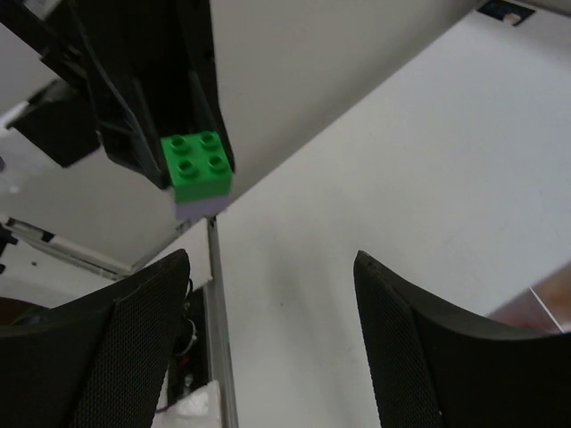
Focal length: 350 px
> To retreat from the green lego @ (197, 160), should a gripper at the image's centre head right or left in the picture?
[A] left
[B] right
B
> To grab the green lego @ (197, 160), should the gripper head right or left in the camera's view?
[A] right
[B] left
B
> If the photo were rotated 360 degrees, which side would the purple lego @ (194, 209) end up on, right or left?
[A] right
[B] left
B
